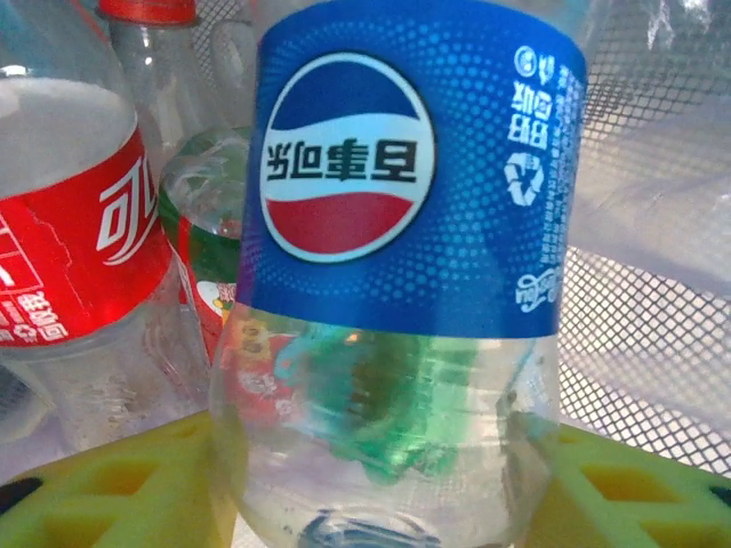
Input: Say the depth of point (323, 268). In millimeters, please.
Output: 64
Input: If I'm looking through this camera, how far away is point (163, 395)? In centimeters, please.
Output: 15.9
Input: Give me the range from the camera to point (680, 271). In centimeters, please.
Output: 15.8
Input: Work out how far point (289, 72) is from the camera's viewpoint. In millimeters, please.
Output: 67
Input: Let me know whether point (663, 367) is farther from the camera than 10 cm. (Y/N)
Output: Y
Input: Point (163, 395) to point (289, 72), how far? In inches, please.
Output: 5.2
